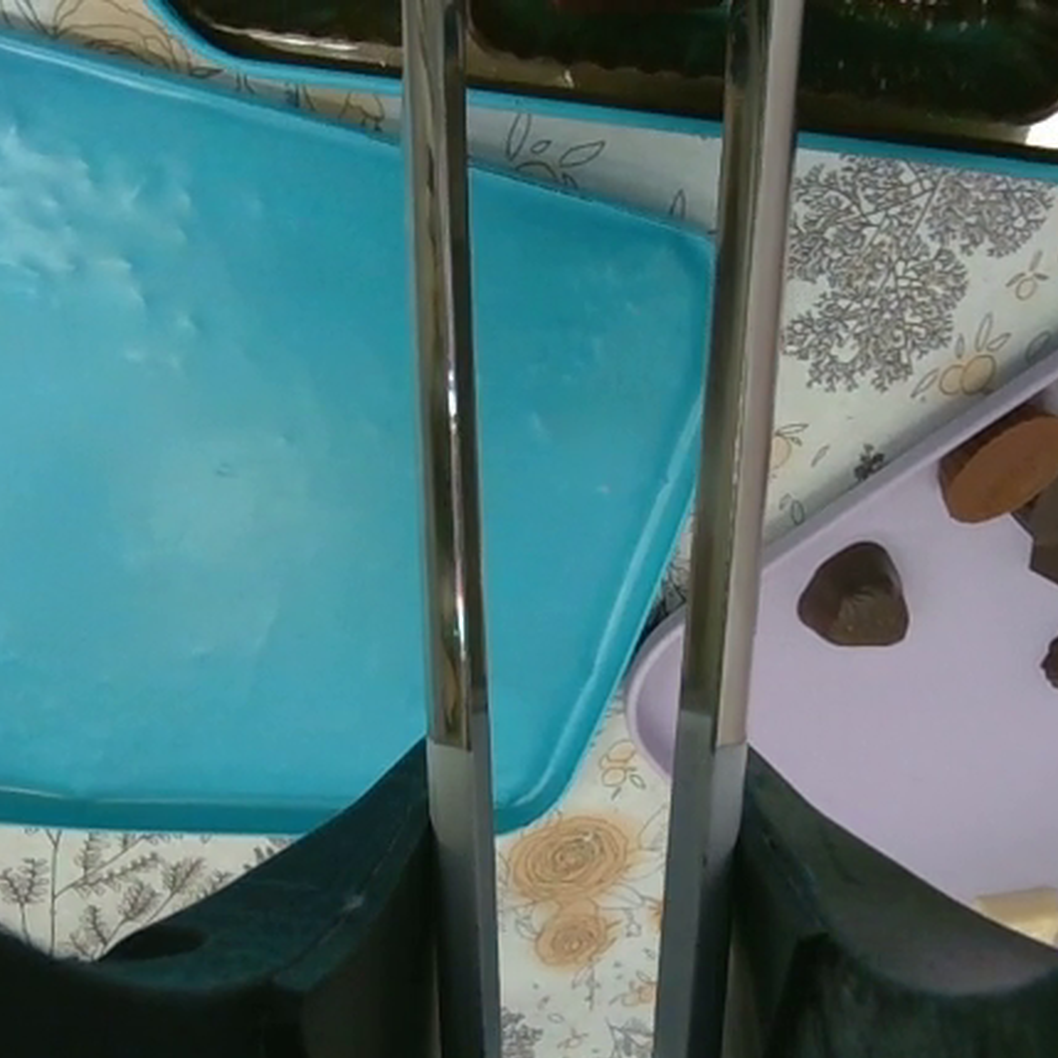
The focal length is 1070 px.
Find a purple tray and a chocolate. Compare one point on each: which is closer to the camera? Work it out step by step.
Purple tray: pixel (977, 770), depth ≈ 37.7 cm
Chocolate: pixel (854, 610), depth ≈ 29.7 cm
Comparison: 29.7 < 37.7
Answer: chocolate
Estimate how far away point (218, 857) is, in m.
0.31
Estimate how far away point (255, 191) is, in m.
0.21
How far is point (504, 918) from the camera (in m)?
0.36
